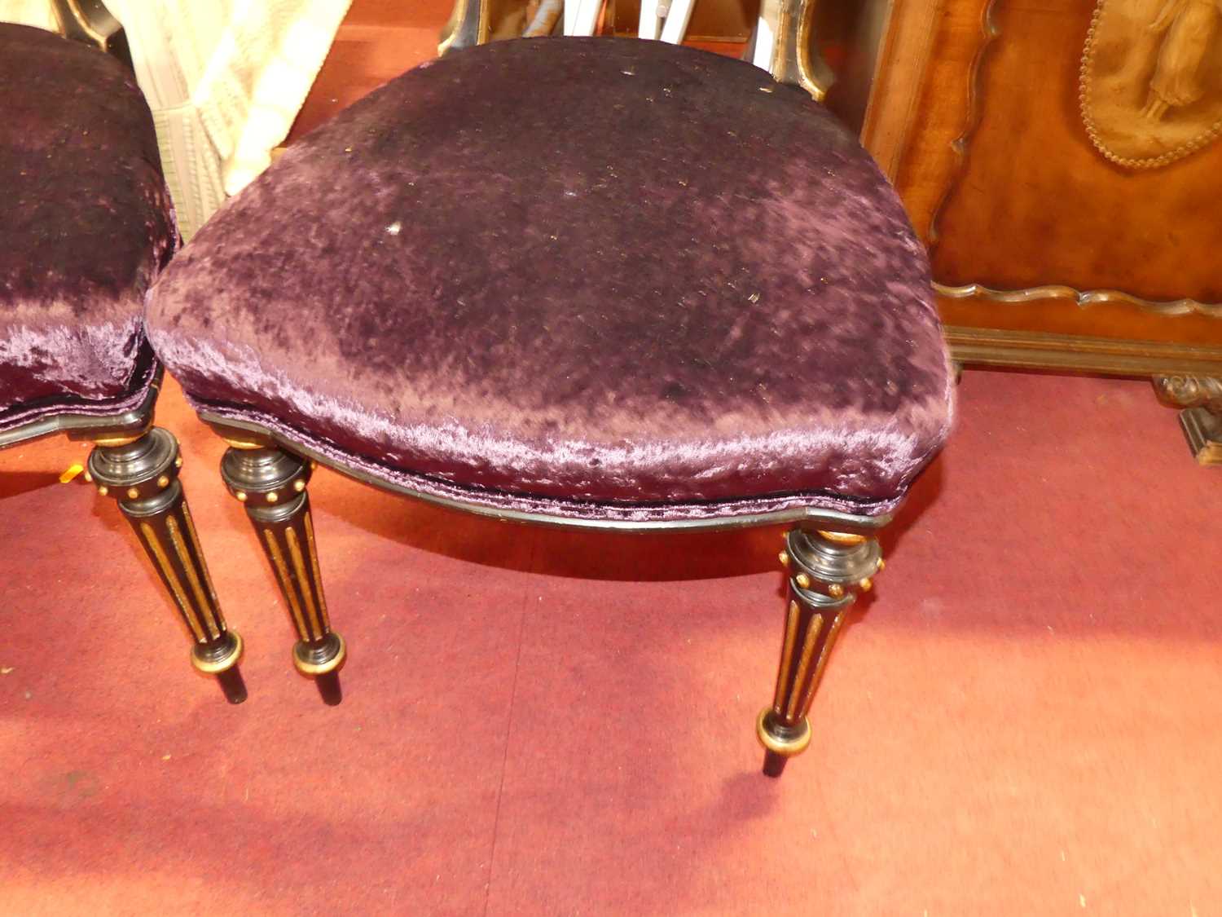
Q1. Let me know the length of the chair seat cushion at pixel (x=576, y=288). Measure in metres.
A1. 0.46 m

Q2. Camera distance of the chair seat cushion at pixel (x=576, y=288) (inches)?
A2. 36 in

